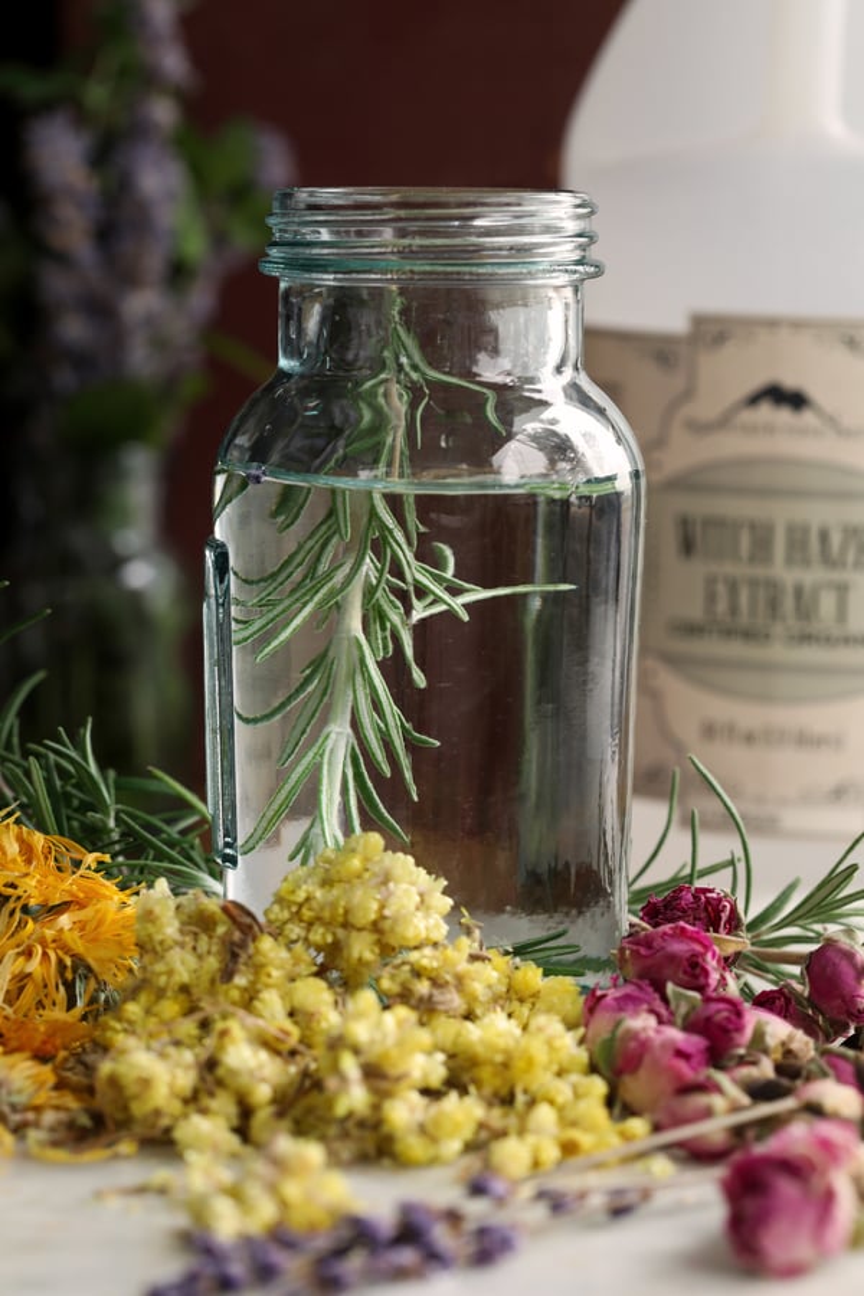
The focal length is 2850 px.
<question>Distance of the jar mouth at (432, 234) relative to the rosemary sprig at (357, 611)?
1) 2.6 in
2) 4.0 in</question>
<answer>1</answer>
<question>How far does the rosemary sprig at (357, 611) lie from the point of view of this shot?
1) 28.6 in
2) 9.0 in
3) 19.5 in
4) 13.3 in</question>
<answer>3</answer>
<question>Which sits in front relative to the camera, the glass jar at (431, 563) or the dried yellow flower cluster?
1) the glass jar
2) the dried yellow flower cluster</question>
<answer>2</answer>
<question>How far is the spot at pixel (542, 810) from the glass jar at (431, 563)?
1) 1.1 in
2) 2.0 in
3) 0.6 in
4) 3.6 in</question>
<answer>2</answer>
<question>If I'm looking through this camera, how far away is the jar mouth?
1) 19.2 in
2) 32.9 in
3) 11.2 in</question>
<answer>1</answer>
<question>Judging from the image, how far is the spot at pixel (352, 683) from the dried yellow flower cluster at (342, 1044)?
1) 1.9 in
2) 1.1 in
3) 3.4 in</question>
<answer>3</answer>
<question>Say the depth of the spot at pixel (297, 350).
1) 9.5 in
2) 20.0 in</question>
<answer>2</answer>
